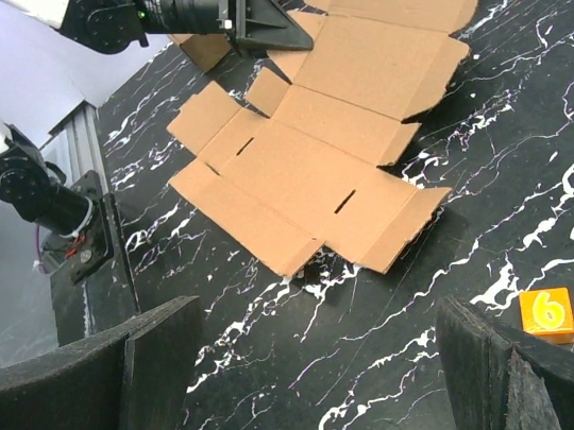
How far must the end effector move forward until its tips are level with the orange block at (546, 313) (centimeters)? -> 5.2 centimeters in the pointing direction.
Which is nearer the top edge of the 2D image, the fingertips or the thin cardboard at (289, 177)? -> The thin cardboard at (289, 177) is nearer the top of the 2D image than the fingertips.
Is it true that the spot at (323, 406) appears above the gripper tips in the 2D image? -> No.
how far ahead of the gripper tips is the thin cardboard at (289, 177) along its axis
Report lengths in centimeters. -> 26.8 centimeters ahead.
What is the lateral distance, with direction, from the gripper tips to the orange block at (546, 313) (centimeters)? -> For the orange block at (546, 313): 13.7 centimeters to the right.
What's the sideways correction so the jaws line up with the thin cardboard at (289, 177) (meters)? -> My estimate is 0.040 meters to the left.
